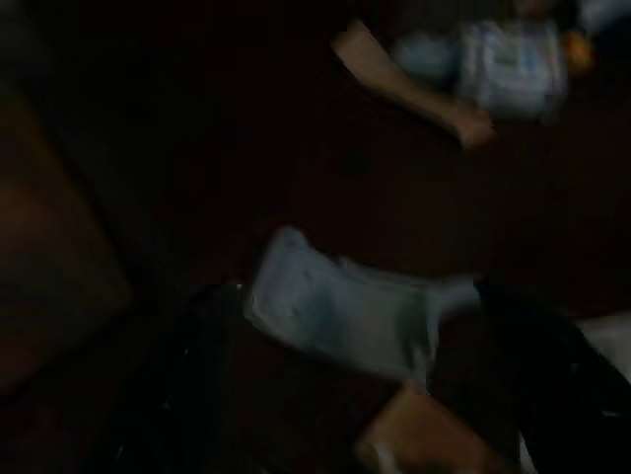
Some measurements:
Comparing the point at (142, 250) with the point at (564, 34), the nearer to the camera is the point at (142, 250).
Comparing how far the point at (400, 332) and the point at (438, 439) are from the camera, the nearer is the point at (438, 439).
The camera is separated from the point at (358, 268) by 8.7 inches.
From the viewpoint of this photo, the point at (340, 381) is 7.3 inches away.
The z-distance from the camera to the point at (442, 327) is 7.7 inches.
